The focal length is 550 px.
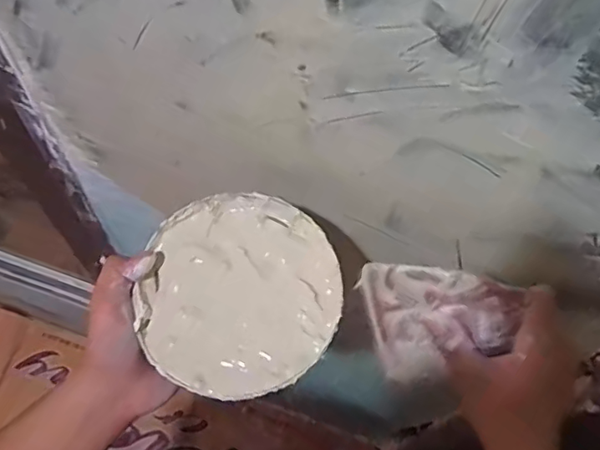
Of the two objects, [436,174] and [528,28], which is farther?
[436,174]

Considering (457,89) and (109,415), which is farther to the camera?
(109,415)

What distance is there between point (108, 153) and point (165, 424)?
1057 mm

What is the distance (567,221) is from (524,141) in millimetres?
92

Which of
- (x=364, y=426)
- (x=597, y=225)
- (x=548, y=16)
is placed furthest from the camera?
(x=364, y=426)

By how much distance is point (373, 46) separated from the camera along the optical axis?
0.315 meters

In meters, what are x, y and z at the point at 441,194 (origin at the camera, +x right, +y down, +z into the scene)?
(0.107, -0.023, 0.418)

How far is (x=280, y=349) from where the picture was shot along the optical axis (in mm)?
397

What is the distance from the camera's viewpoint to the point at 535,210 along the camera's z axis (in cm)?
39.7

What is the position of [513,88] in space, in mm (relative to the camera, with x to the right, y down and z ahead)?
(117, -75, 303)

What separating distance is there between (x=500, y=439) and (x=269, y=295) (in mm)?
188

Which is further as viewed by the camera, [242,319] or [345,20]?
[242,319]

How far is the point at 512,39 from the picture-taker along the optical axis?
27.9 centimetres

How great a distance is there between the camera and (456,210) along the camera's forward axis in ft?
1.412

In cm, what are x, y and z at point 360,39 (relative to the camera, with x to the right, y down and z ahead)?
(3.4, -10.4, 31.3)

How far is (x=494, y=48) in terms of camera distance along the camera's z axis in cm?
28.7

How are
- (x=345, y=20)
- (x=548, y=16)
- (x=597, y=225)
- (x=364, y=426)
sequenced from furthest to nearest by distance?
(x=364, y=426) → (x=597, y=225) → (x=345, y=20) → (x=548, y=16)

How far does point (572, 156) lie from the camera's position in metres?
0.334

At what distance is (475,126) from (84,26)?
0.882 ft

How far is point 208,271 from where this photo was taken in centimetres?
41.3

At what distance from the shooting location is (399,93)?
0.338 m

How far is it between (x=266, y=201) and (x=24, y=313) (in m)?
1.272

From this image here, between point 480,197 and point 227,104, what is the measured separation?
0.196 metres
